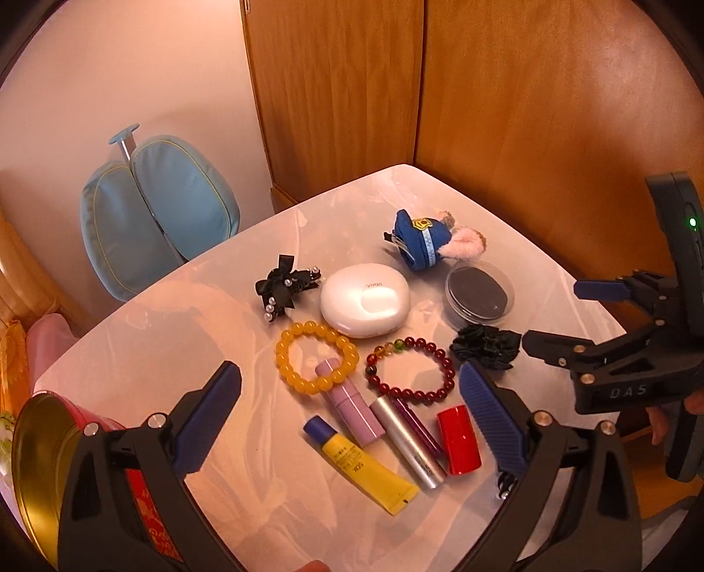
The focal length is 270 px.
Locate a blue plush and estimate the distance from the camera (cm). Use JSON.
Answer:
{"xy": [429, 238], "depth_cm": 25.4}

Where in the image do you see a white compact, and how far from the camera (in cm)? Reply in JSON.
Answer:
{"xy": [365, 304], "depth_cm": 23.5}

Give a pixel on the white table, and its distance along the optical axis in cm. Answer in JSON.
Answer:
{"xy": [154, 352], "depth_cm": 23.0}

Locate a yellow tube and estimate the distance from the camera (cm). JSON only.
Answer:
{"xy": [361, 462], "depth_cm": 16.3}

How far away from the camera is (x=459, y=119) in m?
0.339

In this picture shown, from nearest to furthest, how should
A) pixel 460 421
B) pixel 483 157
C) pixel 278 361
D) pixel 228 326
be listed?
pixel 460 421 < pixel 278 361 < pixel 228 326 < pixel 483 157

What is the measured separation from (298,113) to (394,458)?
0.800 m

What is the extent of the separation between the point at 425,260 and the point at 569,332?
0.635 feet

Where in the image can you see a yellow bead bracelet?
[316,357]

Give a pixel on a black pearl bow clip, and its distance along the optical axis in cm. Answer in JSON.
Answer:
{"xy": [284, 286], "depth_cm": 24.9}

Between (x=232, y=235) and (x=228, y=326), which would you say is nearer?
(x=228, y=326)

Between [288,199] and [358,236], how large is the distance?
0.792 m

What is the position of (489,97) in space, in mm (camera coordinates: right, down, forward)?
(194, -266, 275)

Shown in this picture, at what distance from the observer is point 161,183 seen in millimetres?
513

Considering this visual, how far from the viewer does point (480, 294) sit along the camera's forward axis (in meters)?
0.240

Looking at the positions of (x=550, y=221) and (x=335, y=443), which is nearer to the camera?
(x=335, y=443)

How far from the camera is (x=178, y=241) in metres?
0.619

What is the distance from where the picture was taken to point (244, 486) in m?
0.159

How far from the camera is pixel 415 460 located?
16.3 centimetres

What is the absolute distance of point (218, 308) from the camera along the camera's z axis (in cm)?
26.6

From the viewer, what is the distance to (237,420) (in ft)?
0.640

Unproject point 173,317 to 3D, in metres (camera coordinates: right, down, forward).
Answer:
(-0.203, 0.035, 0.258)

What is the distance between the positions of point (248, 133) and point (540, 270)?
3.438 ft
